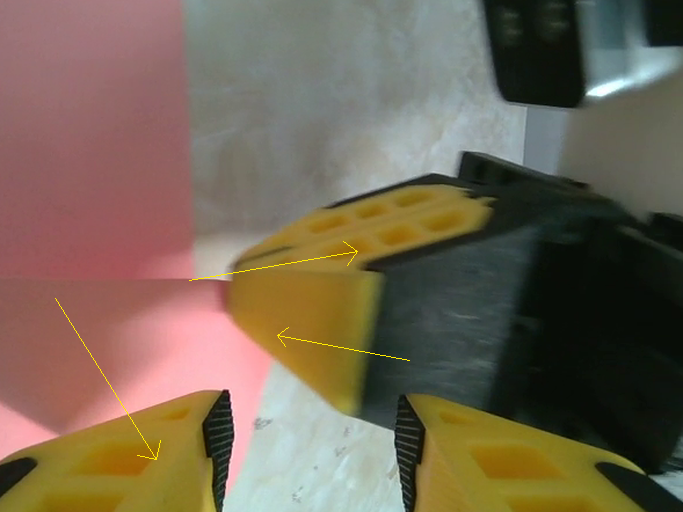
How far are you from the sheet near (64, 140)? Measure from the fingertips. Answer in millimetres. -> 83
